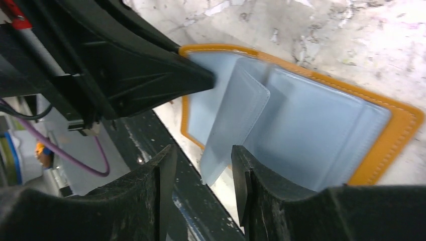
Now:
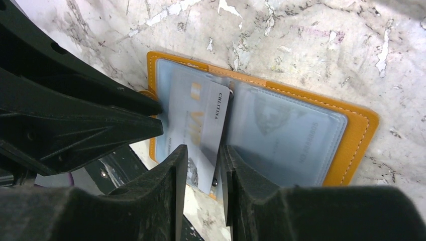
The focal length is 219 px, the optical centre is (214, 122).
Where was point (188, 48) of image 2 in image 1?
[249, 39]
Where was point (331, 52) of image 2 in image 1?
[417, 45]
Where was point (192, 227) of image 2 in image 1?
[229, 218]
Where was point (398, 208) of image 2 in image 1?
on the gripper
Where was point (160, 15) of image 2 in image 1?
[220, 6]
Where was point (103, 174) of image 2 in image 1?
[139, 160]
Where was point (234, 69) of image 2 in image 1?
[299, 61]
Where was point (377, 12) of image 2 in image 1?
out of view
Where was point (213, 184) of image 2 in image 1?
hidden
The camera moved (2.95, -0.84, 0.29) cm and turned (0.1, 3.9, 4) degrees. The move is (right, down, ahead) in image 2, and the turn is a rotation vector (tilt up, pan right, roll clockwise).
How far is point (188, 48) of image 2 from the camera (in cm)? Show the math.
Match in image 1: (249, 39)
Lens distortion: small
With the camera's turn undone = (249, 39) rotated by (-0.1, -3.9, -4) degrees = (228, 38)
Parallax in x = 228 - 188 = 40 px
Pixels from centre = 228 - 214 = 14 px
Depth = (focal length * move right - pixels from centre * move ahead) / parallax = (219 * 2.95 - 14 * 0.29) / 40 = (646.05 - 4.06) / 40 = 641.99 / 40 = 16.0 cm
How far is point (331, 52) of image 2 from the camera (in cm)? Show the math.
Match in image 1: (417, 45)
Lens distortion: small
With the camera's turn undone = (417, 45) rotated by (-0.1, -3.9, -4) degrees = (385, 37)
Parallax in x = 385 - 331 = 54 px
Pixels from centre = 385 - 214 = 171 px
Depth = (focal length * move right - pixels from centre * move ahead) / parallax = (219 * 2.95 - 171 * 0.29) / 54 = (646.05 - 49.59) / 54 = 596.46 / 54 = 11.0 cm
